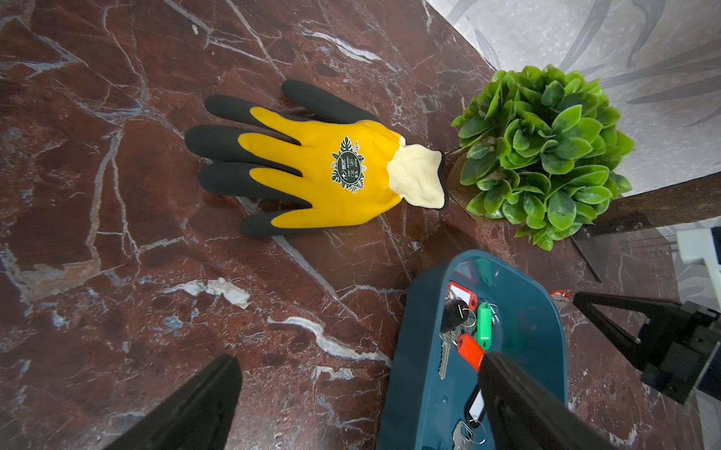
Q: In photo terms, if a rope tied to the green-tagged key near 484,313 is pulled leftwards, does the green-tagged key near 484,313 move toward the centre or away from the centre?
A: Toward the centre.
Q: If this photo were mirrored horizontally, would the glove appear to the left or right of the black-tagged key near 456,311?
A: Right.
Q: Measured horizontally, which is nearer the left border of the photo: the glove or the green-tagged key near 484,313?
A: The glove.
Q: Rotating the picture 90 degrees counterclockwise, which would sit farther right, the black-tagged key near 456,311 or the glove?
A: The black-tagged key.
Q: Scanning upward from the bottom edge of the image, which of the glove or the red-tagged key near 471,352 do you hit last?
A: The glove.
